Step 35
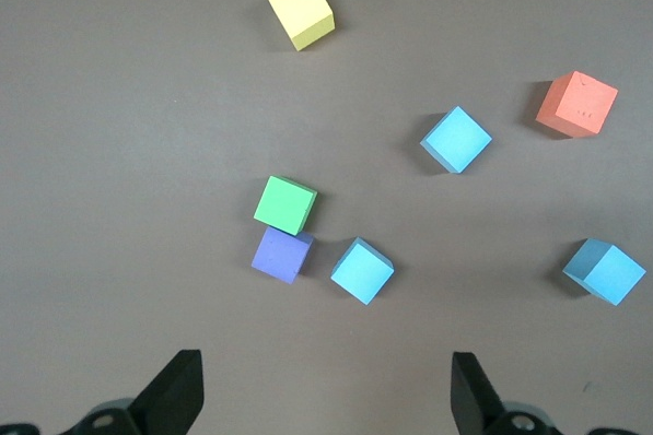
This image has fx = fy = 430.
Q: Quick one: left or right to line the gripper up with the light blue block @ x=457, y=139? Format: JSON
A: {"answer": "right"}
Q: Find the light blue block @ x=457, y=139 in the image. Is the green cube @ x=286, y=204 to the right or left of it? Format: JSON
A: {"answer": "left"}
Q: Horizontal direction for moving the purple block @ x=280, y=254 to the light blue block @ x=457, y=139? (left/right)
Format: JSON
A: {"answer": "right"}
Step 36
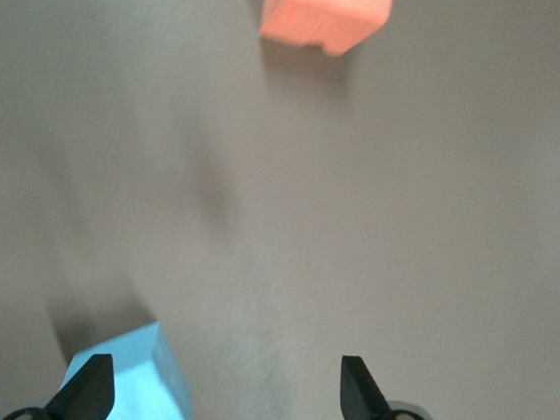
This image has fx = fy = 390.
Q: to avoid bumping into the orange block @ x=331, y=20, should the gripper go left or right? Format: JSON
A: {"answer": "left"}
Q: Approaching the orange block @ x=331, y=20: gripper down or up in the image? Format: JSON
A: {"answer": "up"}
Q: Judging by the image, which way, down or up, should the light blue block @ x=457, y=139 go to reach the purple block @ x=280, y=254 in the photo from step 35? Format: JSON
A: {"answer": "down"}
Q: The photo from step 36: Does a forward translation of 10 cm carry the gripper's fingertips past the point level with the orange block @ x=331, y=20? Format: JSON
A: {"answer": true}
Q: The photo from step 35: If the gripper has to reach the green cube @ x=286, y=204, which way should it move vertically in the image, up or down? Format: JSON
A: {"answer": "up"}
